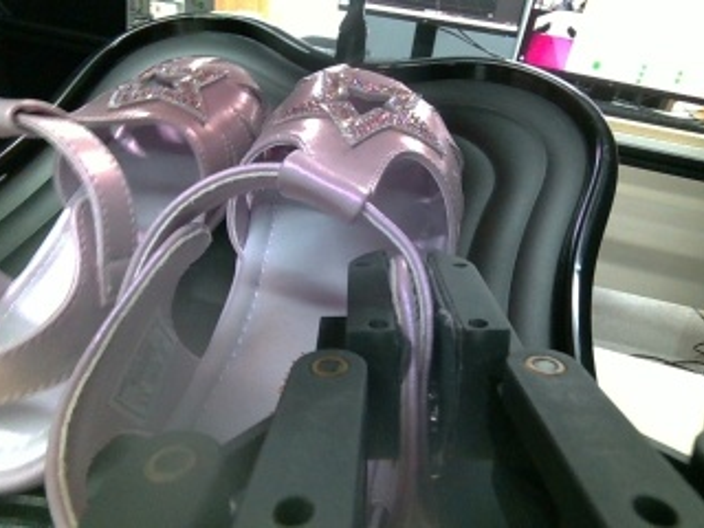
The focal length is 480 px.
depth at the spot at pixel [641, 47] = 1322 mm
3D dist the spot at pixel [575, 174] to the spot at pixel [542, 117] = 41 mm
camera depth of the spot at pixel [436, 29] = 1527 mm
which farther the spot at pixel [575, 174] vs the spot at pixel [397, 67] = the spot at pixel [397, 67]
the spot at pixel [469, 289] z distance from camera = 90 mm
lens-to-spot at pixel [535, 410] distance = 60 mm
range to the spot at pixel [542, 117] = 236 mm
